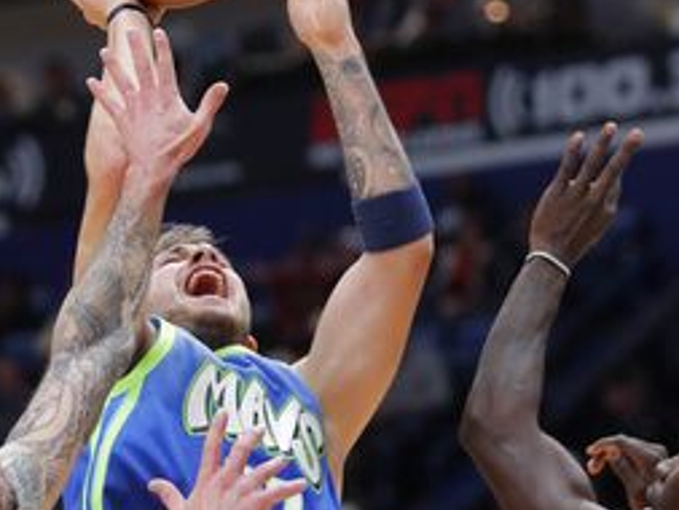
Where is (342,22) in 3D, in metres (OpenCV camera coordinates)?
(0.00, -0.46, 6.03)

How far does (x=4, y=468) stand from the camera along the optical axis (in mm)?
5124

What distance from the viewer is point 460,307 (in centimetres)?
1756

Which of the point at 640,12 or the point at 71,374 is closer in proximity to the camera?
the point at 71,374

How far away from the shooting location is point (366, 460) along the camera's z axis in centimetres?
1672

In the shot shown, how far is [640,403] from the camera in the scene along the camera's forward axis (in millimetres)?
16327

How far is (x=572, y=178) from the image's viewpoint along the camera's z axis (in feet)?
20.2

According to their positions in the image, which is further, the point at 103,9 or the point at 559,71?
the point at 559,71

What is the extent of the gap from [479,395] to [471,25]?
14925mm

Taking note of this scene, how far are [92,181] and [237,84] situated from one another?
1482 centimetres

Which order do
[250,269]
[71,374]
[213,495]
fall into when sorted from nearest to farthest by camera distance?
1. [213,495]
2. [71,374]
3. [250,269]

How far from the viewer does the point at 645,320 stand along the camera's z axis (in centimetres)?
1802

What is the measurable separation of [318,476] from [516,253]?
39.5 feet

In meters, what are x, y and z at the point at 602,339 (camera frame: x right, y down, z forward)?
(1.58, 0.51, 18.38)

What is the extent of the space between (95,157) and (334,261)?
11.9 metres

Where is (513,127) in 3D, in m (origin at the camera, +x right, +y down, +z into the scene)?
(1.11, -0.81, 19.47)

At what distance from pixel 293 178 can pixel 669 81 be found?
2.61 metres

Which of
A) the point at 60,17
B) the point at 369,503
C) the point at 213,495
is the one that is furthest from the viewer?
the point at 60,17

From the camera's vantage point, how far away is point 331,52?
602 centimetres

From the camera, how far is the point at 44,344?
1812 cm

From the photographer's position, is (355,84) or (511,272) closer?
(355,84)

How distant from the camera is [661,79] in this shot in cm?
1921

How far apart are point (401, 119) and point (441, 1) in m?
1.37
